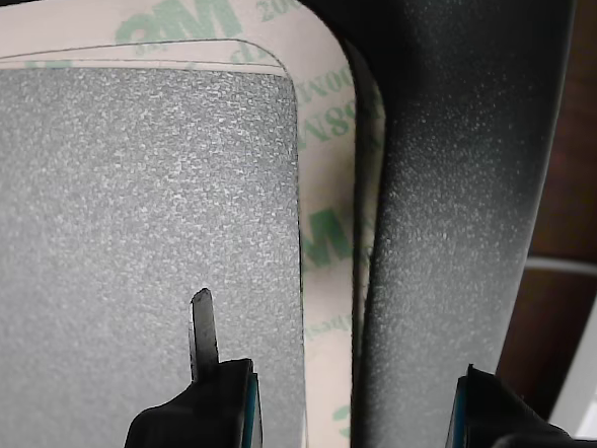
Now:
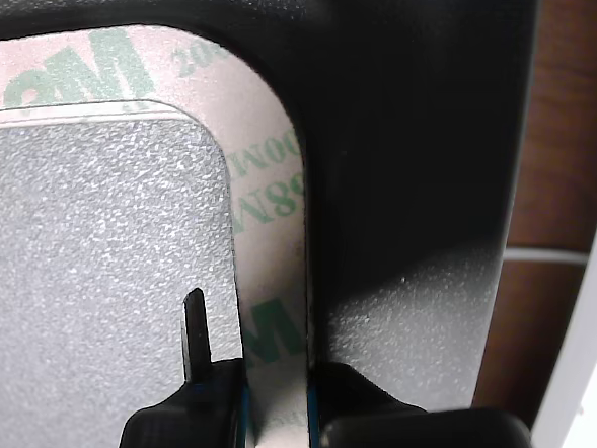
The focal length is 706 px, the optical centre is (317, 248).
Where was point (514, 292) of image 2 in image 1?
[533, 301]
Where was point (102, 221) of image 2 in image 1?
[178, 163]
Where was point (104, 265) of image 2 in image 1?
[175, 205]
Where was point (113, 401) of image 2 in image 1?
[162, 343]
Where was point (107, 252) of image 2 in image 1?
[179, 193]
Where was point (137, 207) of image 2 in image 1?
[212, 152]
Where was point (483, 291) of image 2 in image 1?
[515, 253]
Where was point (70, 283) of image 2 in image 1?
[139, 221]
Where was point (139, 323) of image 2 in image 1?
[199, 264]
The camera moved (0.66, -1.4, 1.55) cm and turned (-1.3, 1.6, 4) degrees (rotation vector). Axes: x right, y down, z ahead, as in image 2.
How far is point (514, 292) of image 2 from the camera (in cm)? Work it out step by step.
In image 1: (533, 301)
Lens distortion: too large to triangulate
Depth ≈ 47.7 cm
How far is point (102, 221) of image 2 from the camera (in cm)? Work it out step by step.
In image 1: (178, 163)
Lens distortion: too large to triangulate
Depth ≈ 13.2 cm
